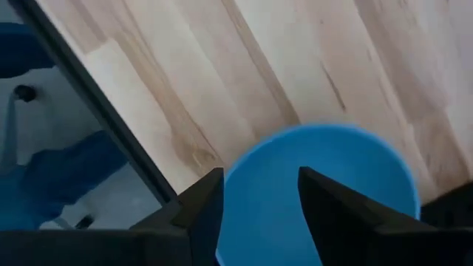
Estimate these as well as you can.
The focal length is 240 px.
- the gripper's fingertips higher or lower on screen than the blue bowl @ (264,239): higher
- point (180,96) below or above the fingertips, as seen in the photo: above
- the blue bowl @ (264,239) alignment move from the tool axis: 0.014 m right; 0.113 m down
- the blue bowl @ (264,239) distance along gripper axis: 0.078 m
